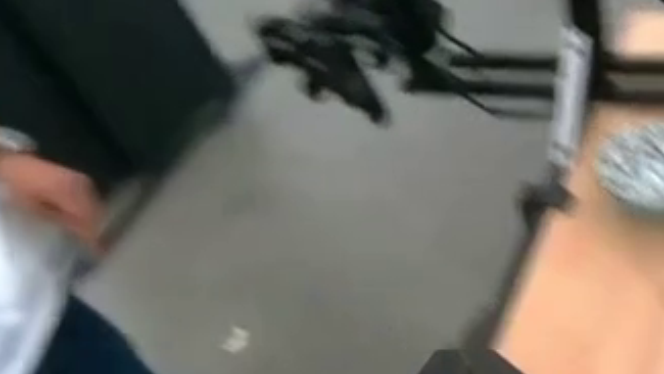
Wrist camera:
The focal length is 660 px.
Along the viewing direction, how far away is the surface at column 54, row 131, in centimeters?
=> 244.9
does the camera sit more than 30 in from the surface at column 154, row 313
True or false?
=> True.
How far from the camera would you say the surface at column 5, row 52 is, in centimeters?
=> 227.9
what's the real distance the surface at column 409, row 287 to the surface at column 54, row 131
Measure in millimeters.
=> 1409
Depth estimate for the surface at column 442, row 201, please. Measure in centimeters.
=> 200.5
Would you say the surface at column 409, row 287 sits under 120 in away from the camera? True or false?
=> True.
